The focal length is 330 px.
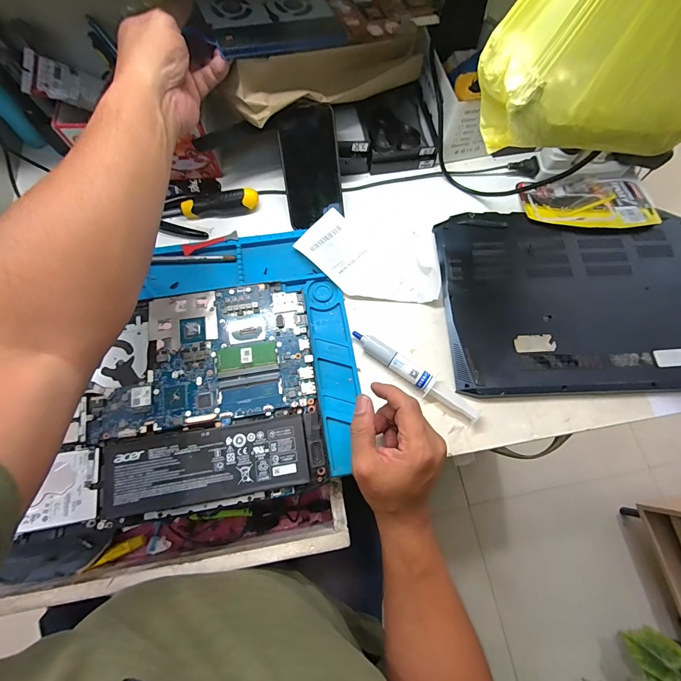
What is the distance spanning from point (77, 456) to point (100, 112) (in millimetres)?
333

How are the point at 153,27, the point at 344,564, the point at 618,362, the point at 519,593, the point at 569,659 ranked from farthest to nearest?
the point at 519,593
the point at 569,659
the point at 344,564
the point at 618,362
the point at 153,27

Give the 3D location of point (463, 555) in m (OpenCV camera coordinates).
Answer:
(0.356, 0.622, 0.966)

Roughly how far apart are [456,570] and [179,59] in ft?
4.011

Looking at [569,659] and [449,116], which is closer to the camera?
[449,116]

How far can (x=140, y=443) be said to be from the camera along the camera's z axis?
36.1 centimetres

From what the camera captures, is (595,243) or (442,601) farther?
(595,243)

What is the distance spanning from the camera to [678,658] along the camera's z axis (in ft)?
2.487

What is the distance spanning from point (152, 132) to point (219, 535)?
46.2cm

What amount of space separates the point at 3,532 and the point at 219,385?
20.3 cm

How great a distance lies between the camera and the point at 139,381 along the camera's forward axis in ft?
1.251

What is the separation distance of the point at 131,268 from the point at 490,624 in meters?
1.203

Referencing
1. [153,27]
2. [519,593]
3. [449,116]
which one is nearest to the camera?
[153,27]

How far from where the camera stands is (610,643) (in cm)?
90.0

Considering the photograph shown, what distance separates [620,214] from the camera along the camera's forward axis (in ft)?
1.515

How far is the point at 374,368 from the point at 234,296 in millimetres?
193

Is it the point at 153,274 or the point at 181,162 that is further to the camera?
the point at 181,162

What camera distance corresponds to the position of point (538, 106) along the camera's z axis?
9.19 inches

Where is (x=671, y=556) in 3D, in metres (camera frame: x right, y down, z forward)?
(0.864, 0.565, 0.874)

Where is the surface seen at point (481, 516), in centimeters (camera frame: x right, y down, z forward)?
(42.2, 52.6, 100.2)

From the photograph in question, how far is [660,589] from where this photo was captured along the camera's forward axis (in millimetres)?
891

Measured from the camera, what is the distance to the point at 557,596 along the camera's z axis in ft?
3.258

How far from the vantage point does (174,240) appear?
0.472 metres
